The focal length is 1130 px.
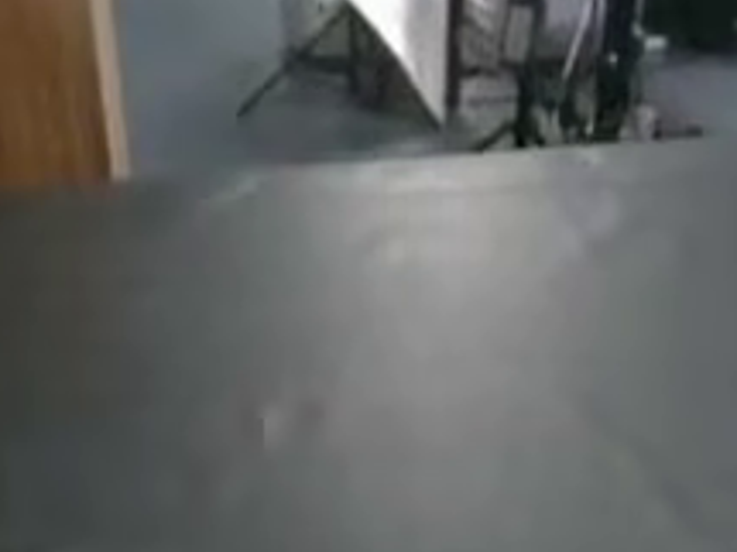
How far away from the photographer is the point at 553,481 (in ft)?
1.06

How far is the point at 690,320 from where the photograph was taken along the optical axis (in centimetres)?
41.1

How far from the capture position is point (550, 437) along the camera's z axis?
343mm

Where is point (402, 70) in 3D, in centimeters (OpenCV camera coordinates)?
(7.9, -56.2, 326.5)

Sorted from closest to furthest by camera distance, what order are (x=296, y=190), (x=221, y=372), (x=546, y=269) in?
1. (x=221, y=372)
2. (x=546, y=269)
3. (x=296, y=190)

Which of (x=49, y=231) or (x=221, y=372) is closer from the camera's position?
(x=221, y=372)

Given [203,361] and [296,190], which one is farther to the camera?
[296,190]

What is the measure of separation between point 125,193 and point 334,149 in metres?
2.58

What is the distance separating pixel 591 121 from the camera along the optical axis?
2.35 meters

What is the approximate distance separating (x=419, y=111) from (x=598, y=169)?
2.80 m

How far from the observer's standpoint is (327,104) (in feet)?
11.27

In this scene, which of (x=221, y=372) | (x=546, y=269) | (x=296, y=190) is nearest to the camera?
(x=221, y=372)

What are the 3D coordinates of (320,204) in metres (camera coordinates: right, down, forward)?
(-0.023, -0.031, 0.511)

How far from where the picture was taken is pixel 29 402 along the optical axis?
0.36m

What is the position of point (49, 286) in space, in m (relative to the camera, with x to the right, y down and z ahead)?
(-0.127, 0.003, 0.438)

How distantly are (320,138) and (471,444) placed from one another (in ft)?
9.34

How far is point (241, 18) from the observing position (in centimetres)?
443.9

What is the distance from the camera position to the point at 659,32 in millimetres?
3990

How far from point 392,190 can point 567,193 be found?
0.07m

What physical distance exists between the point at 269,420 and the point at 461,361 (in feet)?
0.23

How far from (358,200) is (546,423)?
190 mm

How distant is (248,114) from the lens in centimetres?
337.0
